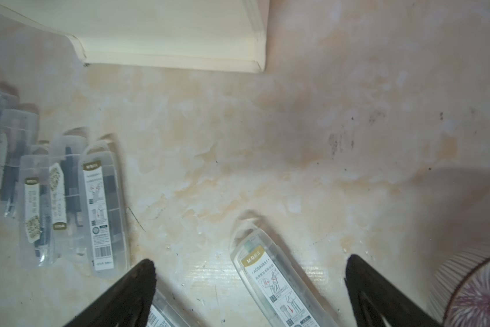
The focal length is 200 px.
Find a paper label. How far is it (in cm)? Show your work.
Location: (291, 310)
Edges: (272, 306), (294, 291)
Size in the image = √((294 − 272)² + (306 − 291)²) = 27 px
Actual size ≈ 2.3 cm
Distance from the camera = focal length × actual size ÷ size in the image = 200 × 2.3 ÷ 27 = 17.0 cm
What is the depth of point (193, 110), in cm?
21.5
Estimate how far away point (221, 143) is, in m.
0.207
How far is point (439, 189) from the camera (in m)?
0.165
